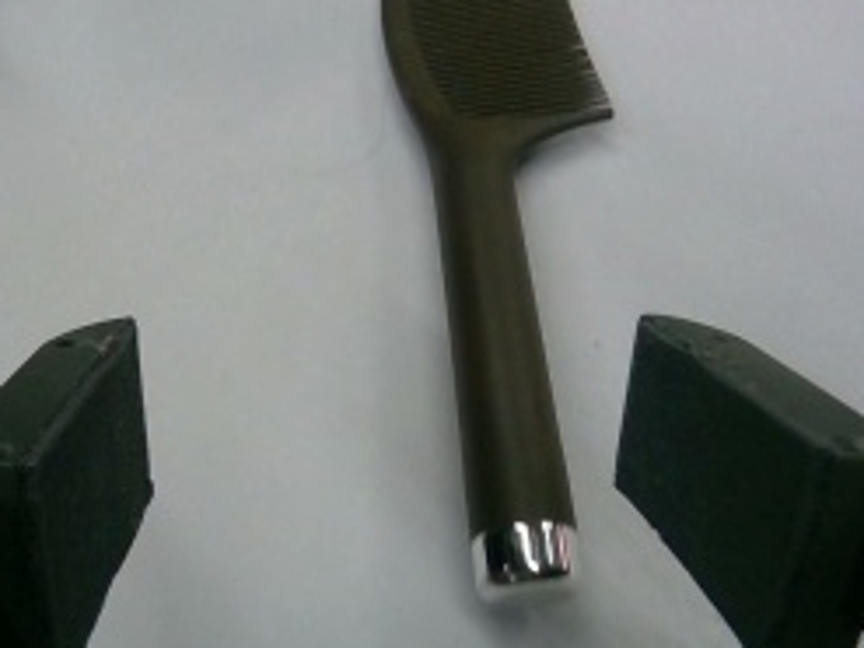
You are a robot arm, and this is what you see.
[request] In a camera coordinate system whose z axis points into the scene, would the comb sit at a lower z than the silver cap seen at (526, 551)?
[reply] no
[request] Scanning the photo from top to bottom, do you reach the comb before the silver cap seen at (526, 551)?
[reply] yes
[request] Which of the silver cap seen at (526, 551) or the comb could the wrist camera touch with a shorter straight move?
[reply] the silver cap
